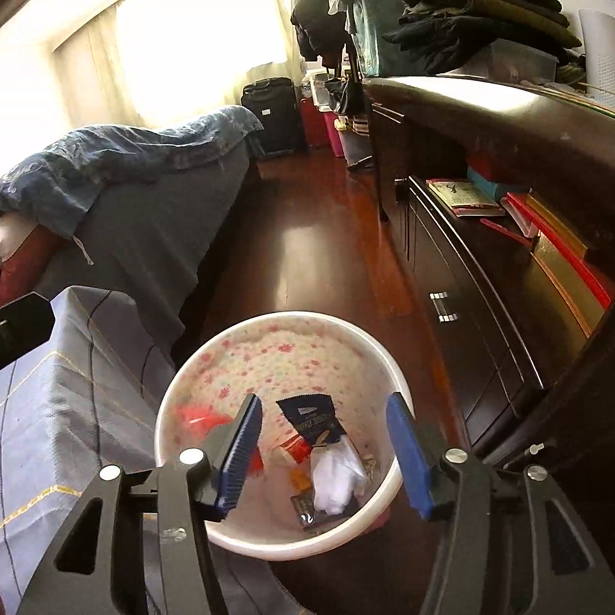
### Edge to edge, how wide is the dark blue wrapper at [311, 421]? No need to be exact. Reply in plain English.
The estimated width of the dark blue wrapper at [311, 421] is 64 millimetres.

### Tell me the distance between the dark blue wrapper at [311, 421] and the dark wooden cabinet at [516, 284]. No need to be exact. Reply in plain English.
The dark wooden cabinet at [516, 284] lies at a distance from the dark blue wrapper at [311, 421] of about 357 millimetres.

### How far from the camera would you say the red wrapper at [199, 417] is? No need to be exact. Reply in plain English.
The red wrapper at [199, 417] is at a depth of 268 millimetres.

